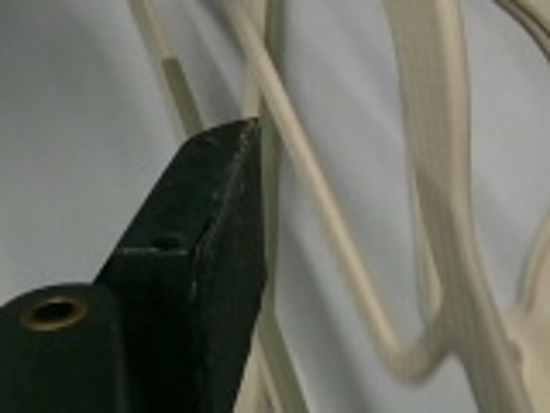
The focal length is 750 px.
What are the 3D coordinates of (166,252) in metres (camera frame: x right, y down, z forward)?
(-0.010, 0.004, 0.073)

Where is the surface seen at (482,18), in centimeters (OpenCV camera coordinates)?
(7.5, -6.7, 25.6)

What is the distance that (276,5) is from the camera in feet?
0.920

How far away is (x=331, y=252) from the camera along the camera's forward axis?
0.227 meters

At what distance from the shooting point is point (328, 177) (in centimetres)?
24.0

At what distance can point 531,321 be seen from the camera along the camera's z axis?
195 millimetres

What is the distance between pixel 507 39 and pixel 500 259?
8.4cm

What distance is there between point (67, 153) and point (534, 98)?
0.535ft

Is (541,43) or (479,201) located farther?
(541,43)

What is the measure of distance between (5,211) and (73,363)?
0.706 feet

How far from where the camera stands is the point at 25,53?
30.6 cm

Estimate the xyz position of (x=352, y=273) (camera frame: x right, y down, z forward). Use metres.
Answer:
(0.023, 0.019, 0.222)

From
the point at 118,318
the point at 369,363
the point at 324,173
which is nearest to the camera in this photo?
the point at 118,318

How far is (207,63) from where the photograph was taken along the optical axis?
27.9 cm

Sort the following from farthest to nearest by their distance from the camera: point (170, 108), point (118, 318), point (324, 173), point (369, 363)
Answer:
point (170, 108)
point (324, 173)
point (369, 363)
point (118, 318)

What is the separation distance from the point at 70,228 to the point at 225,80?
0.073 metres

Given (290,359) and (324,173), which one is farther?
(324,173)

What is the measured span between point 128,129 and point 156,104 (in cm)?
1.3

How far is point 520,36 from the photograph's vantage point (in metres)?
0.248

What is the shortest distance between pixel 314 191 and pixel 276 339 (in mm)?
48

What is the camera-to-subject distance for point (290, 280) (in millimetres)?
226

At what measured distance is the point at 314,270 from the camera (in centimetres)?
22.6

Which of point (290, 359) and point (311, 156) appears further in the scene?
point (311, 156)
